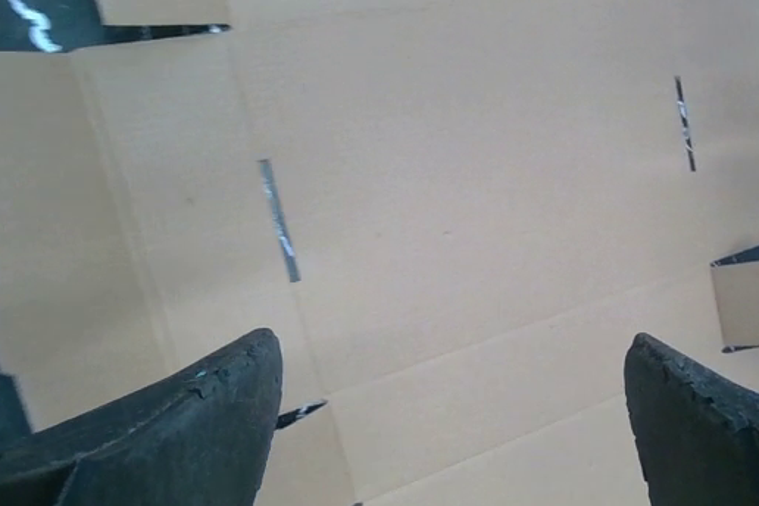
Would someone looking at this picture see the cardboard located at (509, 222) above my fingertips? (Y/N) Y
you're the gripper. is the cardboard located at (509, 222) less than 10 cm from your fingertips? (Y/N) N
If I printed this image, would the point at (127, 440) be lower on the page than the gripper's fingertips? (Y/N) Y
